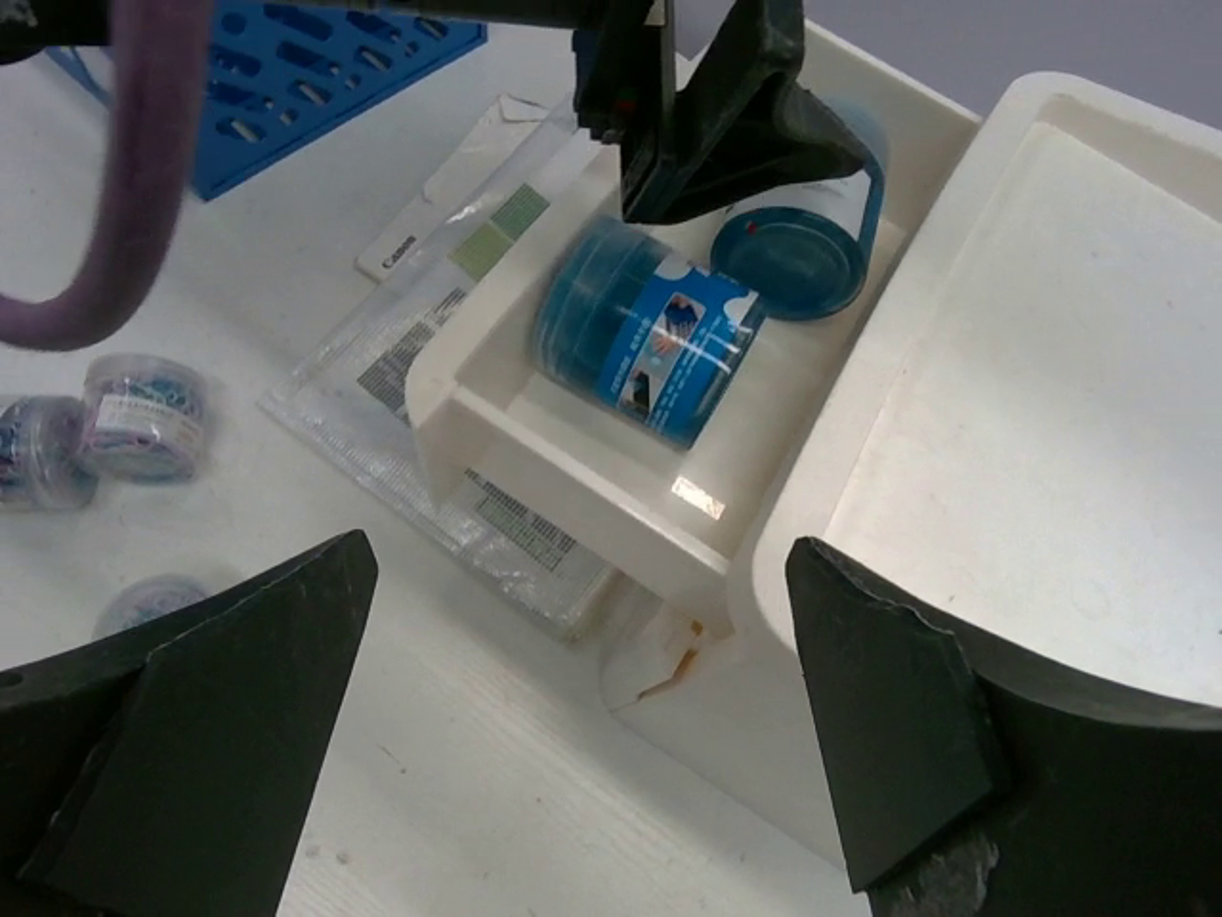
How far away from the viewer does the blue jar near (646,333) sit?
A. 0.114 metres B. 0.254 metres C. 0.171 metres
B
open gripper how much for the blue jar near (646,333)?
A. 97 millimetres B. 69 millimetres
B
